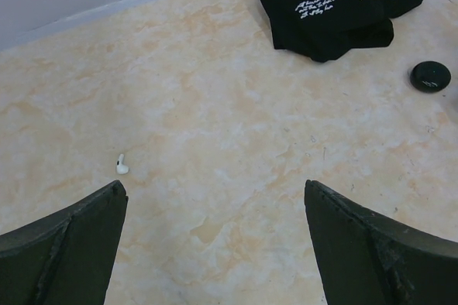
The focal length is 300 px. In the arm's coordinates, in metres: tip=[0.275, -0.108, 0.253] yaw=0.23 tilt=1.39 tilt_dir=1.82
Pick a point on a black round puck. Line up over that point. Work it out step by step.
Black round puck: pixel (431, 76)
Going straight down, the gripper lands at: (244, 266)
Error right in the image: about 0.269 m
Error up in the image: about 0.237 m
Image right, in the arm's axes = (cos(yaw), sin(yaw)) = (cos(0.23), sin(0.23)) = (0.974, 0.228)
Image up, in the arm's axes = (-sin(yaw), cos(yaw)) = (-0.228, 0.974)
Move = error right * image right + error up * image up = 0.269 * (0.974, 0.228) + 0.237 * (-0.228, 0.974) = (0.208, 0.292) m
Goal = tip + move = (0.275, -0.108) + (0.208, 0.292) = (0.483, 0.184) m
Distance to move = sqrt(0.208^2 + 0.292^2) = 0.359 m
Lined up before moving (within 0.02 m)? 0.359 >= 0.02, so no
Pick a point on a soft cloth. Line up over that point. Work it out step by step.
Soft cloth: pixel (328, 9)
Going straight down, the gripper lands at: (244, 266)
Error right in the image: about 0.141 m
Error up in the image: about 0.336 m
Image right, in the arm's axes = (cos(yaw), sin(yaw)) = (cos(0.23), sin(0.23)) = (0.974, 0.228)
Image up, in the arm's axes = (-sin(yaw), cos(yaw)) = (-0.228, 0.974)
Move = error right * image right + error up * image up = 0.141 * (0.974, 0.228) + 0.336 * (-0.228, 0.974) = (0.061, 0.359) m
Goal = tip + move = (0.275, -0.108) + (0.061, 0.359) = (0.336, 0.251) m
Distance to move = sqrt(0.061^2 + 0.359^2) = 0.364 m
Lined up before moving (within 0.02 m)? 0.364 >= 0.02, so no
